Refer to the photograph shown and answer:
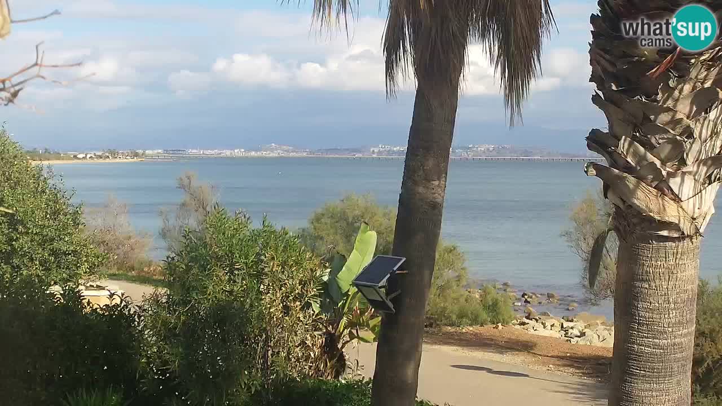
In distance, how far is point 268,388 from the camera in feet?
23.2

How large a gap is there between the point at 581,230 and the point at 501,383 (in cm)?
1133

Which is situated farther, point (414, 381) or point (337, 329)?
point (337, 329)

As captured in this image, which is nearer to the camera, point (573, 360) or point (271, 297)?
point (271, 297)

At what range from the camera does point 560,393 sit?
35.4ft

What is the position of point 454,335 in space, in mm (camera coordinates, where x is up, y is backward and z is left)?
(-3321, -17312, -2334)

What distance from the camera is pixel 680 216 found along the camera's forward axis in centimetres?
341

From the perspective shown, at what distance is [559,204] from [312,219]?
52.6 m

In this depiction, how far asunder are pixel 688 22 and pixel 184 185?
33.2 metres

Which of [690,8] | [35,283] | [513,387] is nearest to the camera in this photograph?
[690,8]

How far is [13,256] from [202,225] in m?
7.88

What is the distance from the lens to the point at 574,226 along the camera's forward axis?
73.0 ft

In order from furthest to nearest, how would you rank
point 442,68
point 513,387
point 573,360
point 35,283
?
point 573,360
point 513,387
point 35,283
point 442,68

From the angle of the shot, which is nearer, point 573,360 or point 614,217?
point 614,217

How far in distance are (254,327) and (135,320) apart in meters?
1.18

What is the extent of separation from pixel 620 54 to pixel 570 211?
20.8m

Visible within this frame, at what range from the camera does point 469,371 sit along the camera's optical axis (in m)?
12.0

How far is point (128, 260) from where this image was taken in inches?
1101

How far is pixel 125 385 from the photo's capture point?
686 centimetres

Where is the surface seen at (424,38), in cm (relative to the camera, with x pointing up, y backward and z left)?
(136, -573, -52)

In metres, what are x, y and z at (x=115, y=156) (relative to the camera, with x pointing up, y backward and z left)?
(4.07, -60.56, 21.48)

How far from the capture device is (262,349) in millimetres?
6992

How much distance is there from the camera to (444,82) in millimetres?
5840
